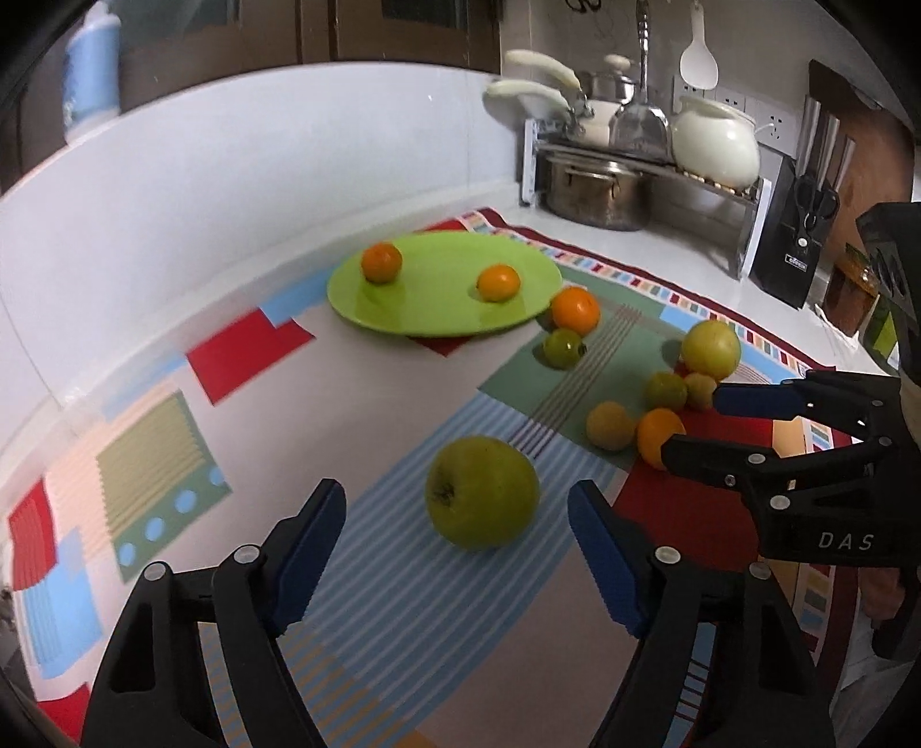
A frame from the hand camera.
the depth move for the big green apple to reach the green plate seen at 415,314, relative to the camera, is farther
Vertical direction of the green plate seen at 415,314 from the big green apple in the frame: up
